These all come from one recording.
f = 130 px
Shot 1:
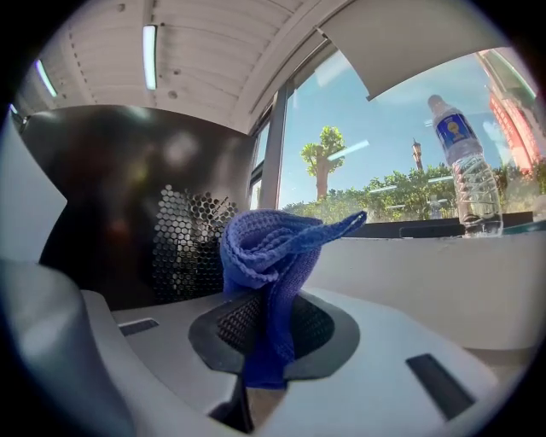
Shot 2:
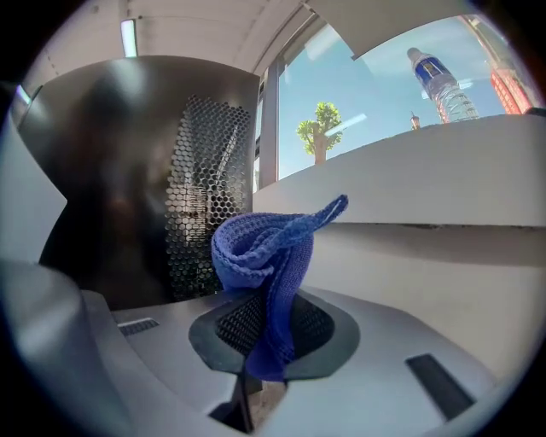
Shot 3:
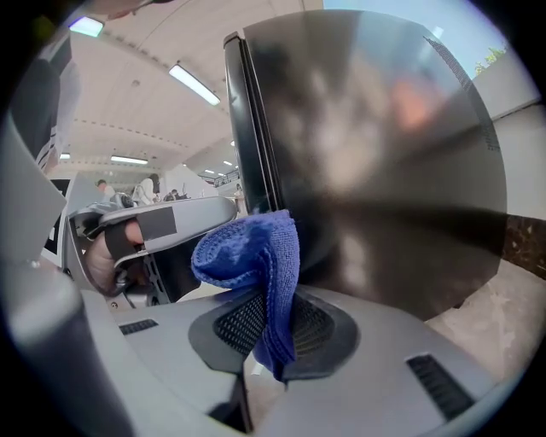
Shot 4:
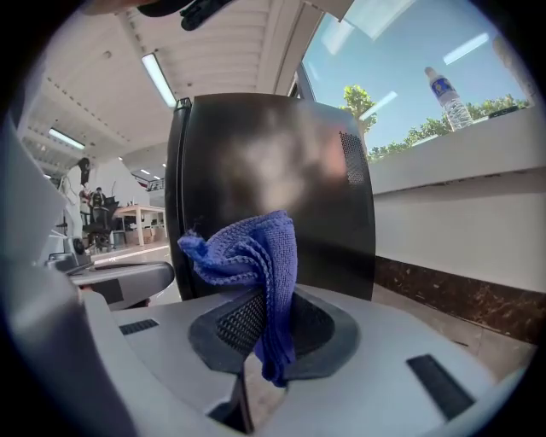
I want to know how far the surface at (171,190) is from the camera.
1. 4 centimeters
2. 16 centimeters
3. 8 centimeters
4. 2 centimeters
2
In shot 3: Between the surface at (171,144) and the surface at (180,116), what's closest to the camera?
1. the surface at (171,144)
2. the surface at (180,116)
2
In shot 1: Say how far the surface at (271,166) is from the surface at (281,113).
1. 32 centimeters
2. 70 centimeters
2
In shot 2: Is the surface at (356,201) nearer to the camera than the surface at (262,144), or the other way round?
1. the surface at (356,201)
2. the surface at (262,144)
1
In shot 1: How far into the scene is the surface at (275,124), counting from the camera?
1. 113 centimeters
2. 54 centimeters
1
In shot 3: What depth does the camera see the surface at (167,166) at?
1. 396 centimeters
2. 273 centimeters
1
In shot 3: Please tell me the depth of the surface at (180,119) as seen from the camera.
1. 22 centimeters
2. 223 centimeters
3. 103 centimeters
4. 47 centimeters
2
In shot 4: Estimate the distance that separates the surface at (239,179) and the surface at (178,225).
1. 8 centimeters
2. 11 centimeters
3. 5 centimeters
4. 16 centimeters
2
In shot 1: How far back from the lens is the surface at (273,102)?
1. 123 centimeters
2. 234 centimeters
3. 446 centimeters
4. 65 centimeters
1
